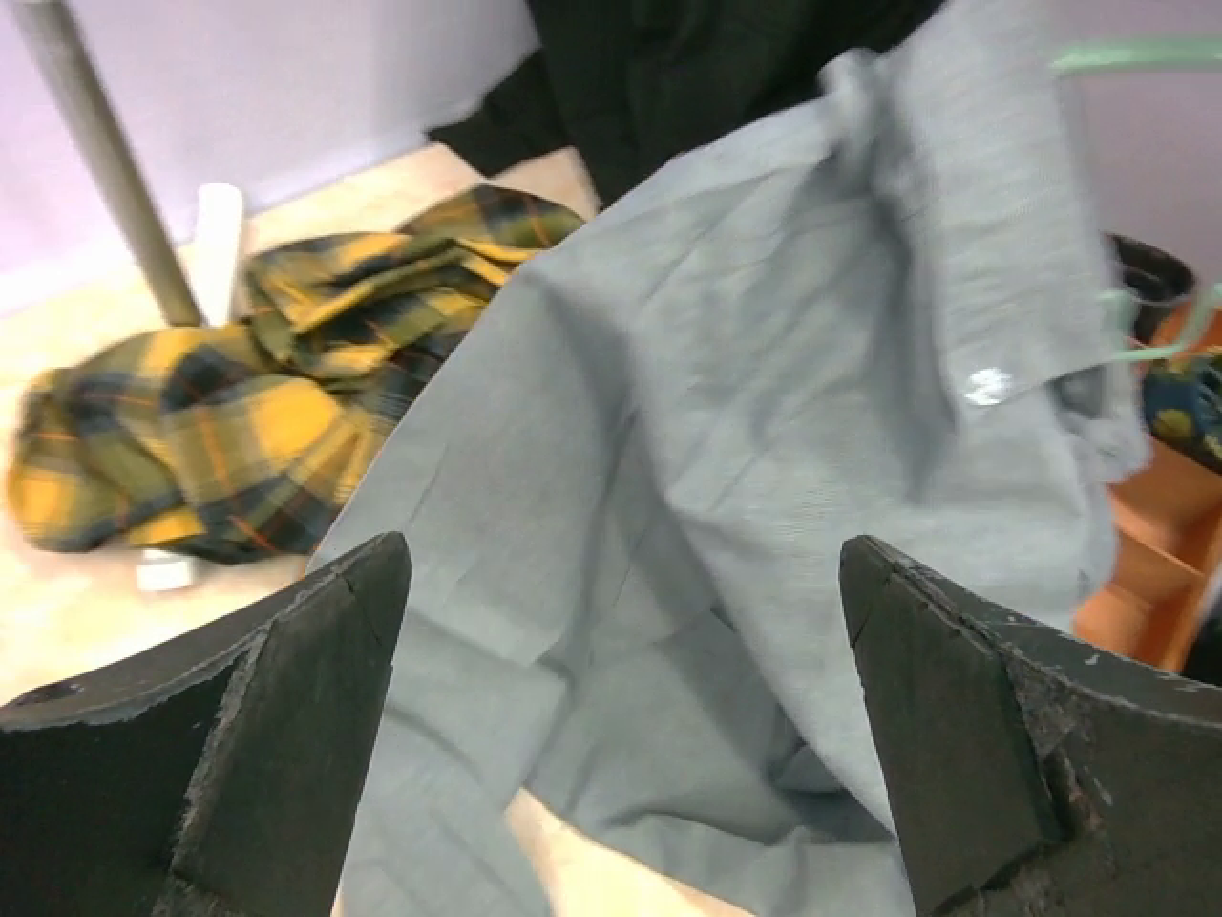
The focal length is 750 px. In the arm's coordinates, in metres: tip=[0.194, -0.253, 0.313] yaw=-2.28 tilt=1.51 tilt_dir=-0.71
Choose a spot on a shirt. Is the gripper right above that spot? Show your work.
Shirt: pixel (764, 478)
Going straight down, the gripper lands at: (601, 833)
Error right in the image: about 0.046 m
Error up in the image: about 0.063 m
Image right, in the arm's axes = (cos(yaw), sin(yaw)) = (cos(-2.28), sin(-2.28)) = (-0.651, -0.759)
Image up, in the arm's axes = (-sin(yaw), cos(yaw)) = (0.759, -0.651)
Move = error right * image right + error up * image up = 0.046 * (-0.651, -0.759) + 0.063 * (0.759, -0.651) = (0.018, -0.076) m
Goal = tip + move = (0.194, -0.253) + (0.018, -0.076) = (0.212, -0.329) m
Distance to move = sqrt(0.018^2 + (-0.076)^2) = 0.078 m
Lined up (within 0.02 m)? 0.078 >= 0.02, so no
